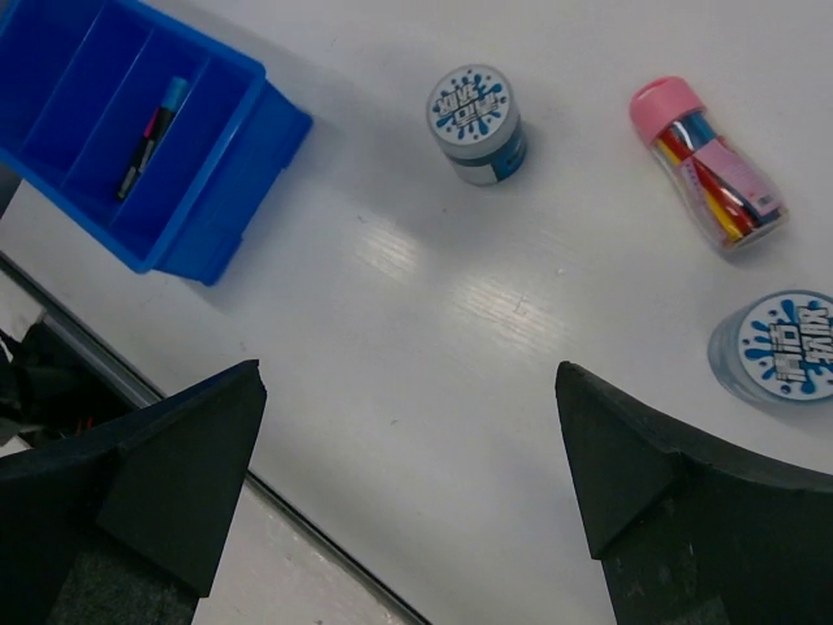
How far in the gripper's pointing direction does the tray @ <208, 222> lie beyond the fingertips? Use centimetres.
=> 25.8 cm in the pointing direction.
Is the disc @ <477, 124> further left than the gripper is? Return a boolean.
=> false
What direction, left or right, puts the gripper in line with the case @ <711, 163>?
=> I'm going with right.
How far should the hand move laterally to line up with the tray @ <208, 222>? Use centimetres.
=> Looks like 18.6 cm to the left.
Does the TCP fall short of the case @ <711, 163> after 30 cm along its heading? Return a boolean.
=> false
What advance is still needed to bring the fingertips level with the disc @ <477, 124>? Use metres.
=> Around 0.247 m to go.
